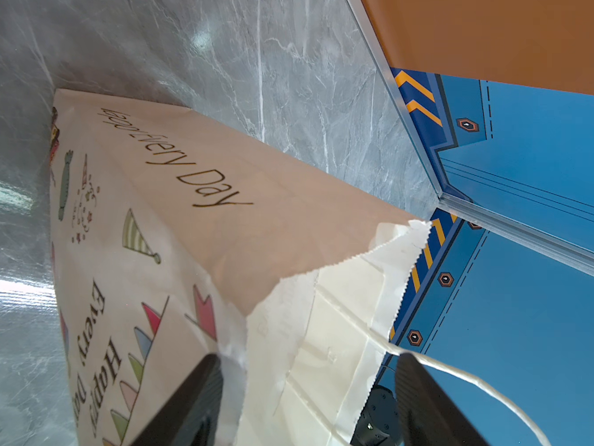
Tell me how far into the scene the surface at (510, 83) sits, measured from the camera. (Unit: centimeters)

The depth of the surface at (510, 83) is 40.2 centimeters.

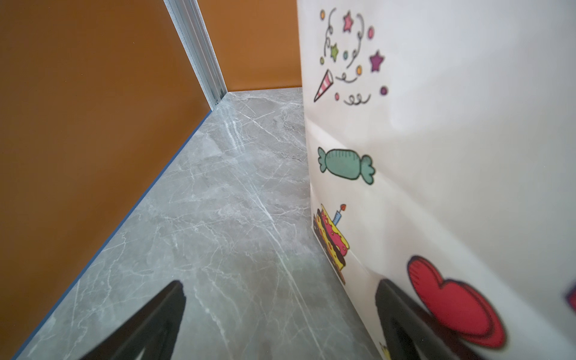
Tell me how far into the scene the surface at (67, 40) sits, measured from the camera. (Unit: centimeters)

The depth of the surface at (67, 40) is 23.2 centimeters.

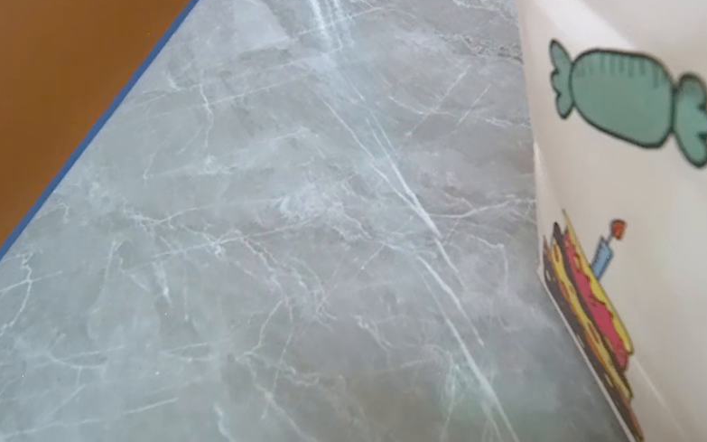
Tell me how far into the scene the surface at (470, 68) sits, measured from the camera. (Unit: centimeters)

The depth of the surface at (470, 68) is 26.0 centimeters.

